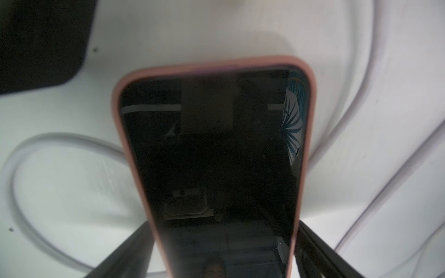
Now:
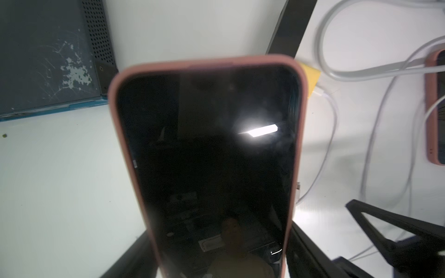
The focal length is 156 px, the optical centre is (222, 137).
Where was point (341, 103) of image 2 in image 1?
[392, 32]
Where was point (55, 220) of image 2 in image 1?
out of view
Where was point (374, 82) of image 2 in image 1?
out of view
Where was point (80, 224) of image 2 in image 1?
out of view
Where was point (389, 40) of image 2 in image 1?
out of view
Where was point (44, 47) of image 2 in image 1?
out of view
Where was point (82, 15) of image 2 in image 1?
out of view
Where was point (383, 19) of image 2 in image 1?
out of view
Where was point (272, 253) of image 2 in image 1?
moved
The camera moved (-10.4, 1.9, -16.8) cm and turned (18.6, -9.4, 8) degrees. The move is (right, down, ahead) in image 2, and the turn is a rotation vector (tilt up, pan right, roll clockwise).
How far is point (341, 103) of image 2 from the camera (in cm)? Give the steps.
Match in image 1: (392, 32)
Lens distortion: small, but non-square pixels can throw off triangulation
Depth ≈ 22.6 cm
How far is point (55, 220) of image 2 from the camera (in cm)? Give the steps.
Match in image 1: out of view, so can't triangulate
Depth ≈ 27.5 cm
